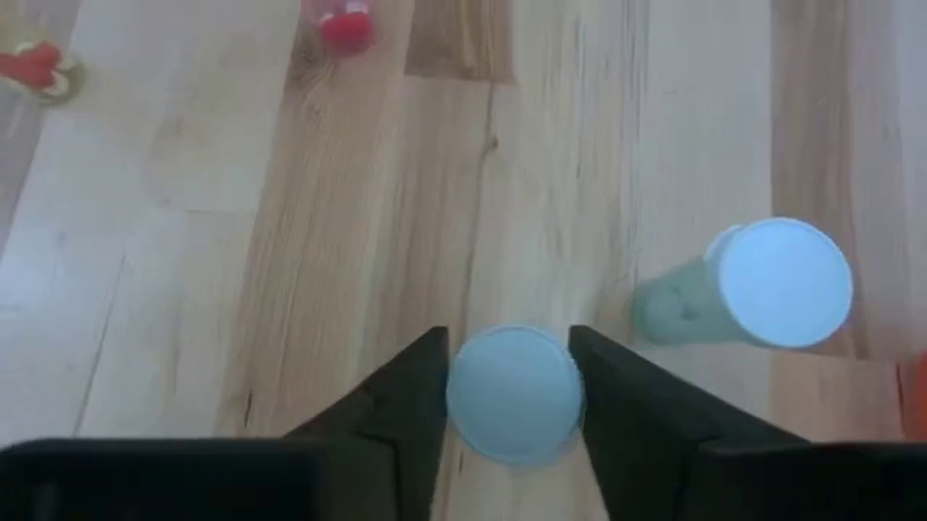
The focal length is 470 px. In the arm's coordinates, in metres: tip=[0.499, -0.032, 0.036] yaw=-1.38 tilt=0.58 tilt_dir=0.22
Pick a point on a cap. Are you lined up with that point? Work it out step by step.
Cap: at (513, 381)
Spot straight below the gripper: (510, 342)
Error right in the image ≈ -0.001 m
Error up in the image ≈ -0.008 m
Image right, in the arm's axes = (cos(yaw), sin(yaw)) = (cos(-1.38), sin(-1.38)) = (0.190, -0.982)
Image up, in the arm's axes = (-sin(yaw), cos(yaw)) = (0.982, 0.190)
Move = error right × image right + error up × image up = -0.001 × (0.190, -0.982) + (-0.008) × (0.982, 0.190) = (-0.008, -0.001) m
Target = tip + move = (0.499, -0.032) + (-0.008, -0.001) = (0.491, -0.033) m
Distance to move = √((-0.008)² + (-0.001)²) = 0.008 m
Lined up (within 0.02 m)? 0.008 < 0.02, so yes
